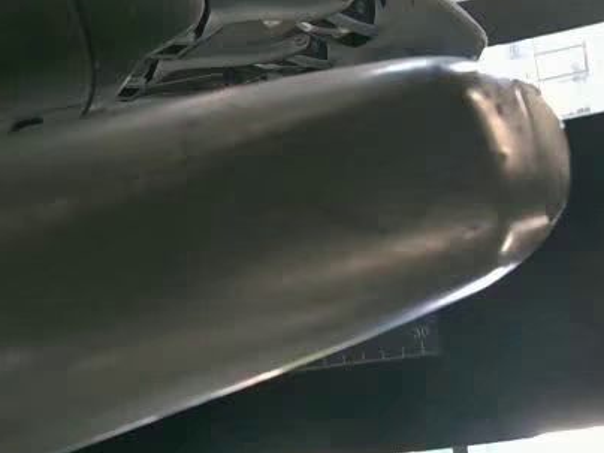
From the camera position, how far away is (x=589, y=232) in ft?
0.869

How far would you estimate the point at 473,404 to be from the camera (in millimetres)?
279

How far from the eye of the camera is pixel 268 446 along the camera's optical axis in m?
0.299

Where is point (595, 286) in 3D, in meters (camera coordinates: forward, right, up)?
(0.266, 0.122, -0.025)

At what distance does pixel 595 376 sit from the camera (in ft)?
0.880

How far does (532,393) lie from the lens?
0.274 metres

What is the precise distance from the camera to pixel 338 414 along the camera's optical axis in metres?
0.291

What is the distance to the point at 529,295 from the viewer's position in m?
0.271

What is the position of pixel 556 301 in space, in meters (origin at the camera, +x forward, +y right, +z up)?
(0.269, 0.107, -0.032)

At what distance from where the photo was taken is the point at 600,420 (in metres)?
0.270

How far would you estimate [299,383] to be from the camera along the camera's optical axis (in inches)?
11.51
